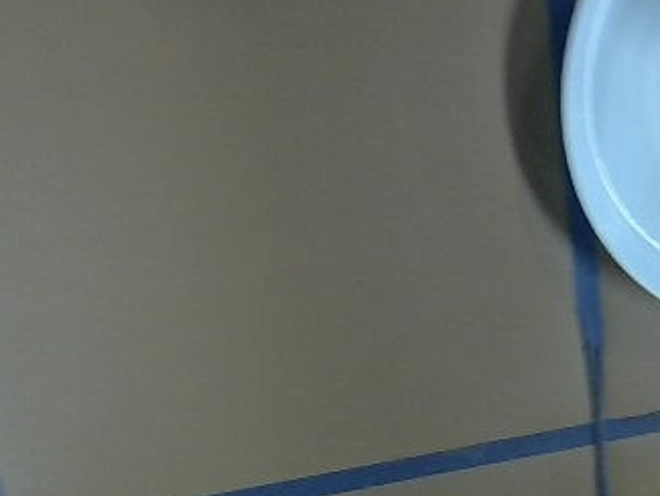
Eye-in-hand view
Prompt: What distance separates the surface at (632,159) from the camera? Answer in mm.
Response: 339 mm

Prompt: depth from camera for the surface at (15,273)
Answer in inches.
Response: 13.5 in

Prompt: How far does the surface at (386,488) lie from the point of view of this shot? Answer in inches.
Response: 14.9 in

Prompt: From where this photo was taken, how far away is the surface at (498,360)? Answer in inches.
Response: 14.4 in

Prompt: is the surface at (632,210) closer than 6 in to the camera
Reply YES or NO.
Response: NO

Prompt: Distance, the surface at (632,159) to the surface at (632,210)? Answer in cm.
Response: 1.9 cm

